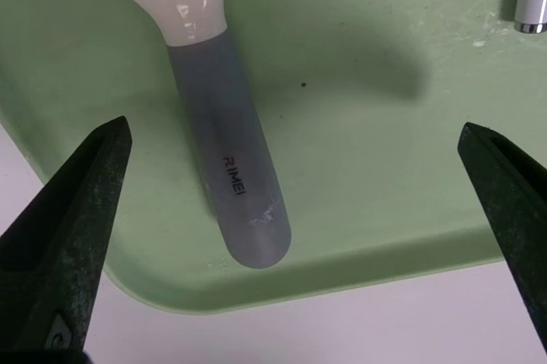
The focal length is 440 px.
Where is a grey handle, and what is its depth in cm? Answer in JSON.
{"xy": [205, 65], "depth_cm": 11.6}
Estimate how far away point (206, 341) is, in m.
0.215
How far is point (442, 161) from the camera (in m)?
0.154
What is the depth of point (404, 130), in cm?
14.7
